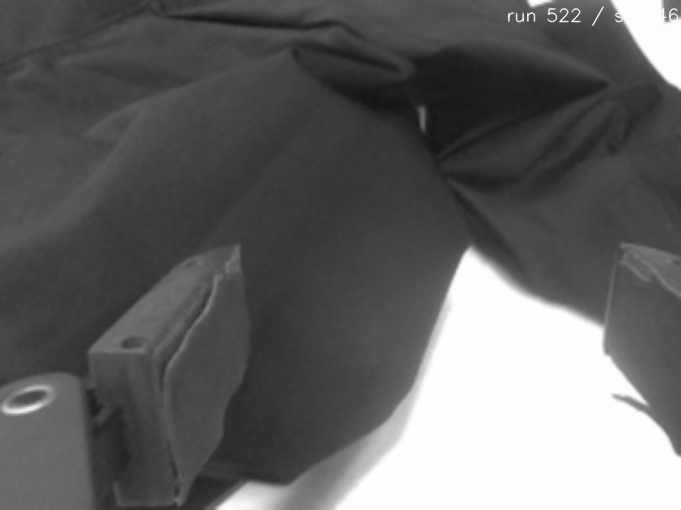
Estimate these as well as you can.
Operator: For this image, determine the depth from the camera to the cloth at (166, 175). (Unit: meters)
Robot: Approx. 0.126 m.
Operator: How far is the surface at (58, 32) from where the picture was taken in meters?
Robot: Approx. 0.213 m.
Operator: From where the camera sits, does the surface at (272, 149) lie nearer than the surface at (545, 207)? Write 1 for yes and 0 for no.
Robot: 1
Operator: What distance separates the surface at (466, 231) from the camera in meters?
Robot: Approx. 0.161 m.
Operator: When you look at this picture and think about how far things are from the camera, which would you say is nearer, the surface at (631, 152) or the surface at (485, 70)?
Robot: The surface at (485, 70).
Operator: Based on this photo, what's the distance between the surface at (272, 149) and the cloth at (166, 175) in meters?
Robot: Approx. 0.026 m.
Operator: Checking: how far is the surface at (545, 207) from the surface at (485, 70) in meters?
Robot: Approx. 0.055 m.
